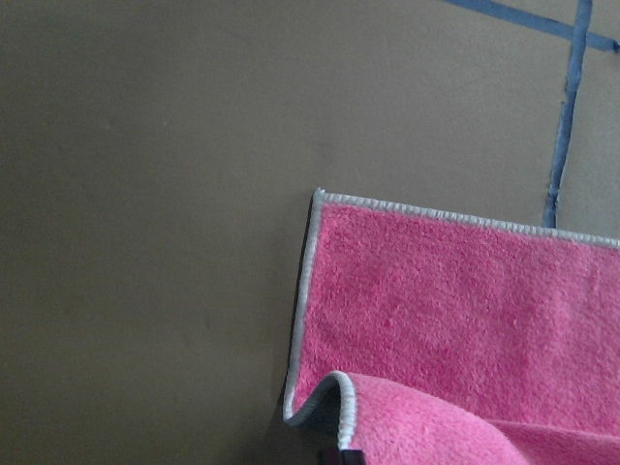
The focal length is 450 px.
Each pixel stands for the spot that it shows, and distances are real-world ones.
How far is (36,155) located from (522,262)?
0.910ft

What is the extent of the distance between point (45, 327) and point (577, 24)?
14.32 inches

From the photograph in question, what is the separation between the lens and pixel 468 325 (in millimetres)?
250

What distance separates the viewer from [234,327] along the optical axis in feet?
0.793

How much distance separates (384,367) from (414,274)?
0.175ft

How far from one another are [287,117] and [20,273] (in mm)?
166

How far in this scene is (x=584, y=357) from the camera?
25.5 cm

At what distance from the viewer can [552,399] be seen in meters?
0.249

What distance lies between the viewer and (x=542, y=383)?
9.84 inches

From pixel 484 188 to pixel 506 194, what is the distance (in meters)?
0.013

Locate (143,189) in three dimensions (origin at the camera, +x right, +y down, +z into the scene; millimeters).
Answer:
(-91, -25, 247)

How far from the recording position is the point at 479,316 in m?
0.252

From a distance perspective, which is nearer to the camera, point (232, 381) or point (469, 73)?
point (232, 381)

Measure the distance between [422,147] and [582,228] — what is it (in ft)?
0.351

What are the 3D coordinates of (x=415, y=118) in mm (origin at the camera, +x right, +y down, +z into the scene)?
(62, -69, 267)

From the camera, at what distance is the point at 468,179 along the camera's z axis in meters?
0.265

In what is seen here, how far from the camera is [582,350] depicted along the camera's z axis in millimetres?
255

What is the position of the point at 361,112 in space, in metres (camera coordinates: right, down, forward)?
(0.030, -0.072, 0.265)

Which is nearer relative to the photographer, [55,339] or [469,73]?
[55,339]

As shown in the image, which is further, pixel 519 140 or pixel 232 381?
pixel 519 140

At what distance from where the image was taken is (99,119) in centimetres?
25.0
